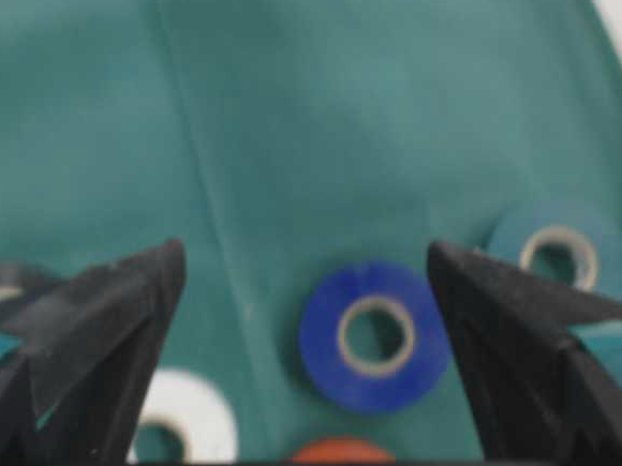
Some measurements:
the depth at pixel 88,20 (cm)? It's about 38.5cm away.
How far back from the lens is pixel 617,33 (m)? Somewhere near 0.383m.
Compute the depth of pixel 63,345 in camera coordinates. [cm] The depth is 9.8cm.
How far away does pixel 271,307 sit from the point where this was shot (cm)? I'd say 35.7cm.
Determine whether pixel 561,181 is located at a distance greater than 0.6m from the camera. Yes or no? No.
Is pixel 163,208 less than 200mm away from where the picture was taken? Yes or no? No.
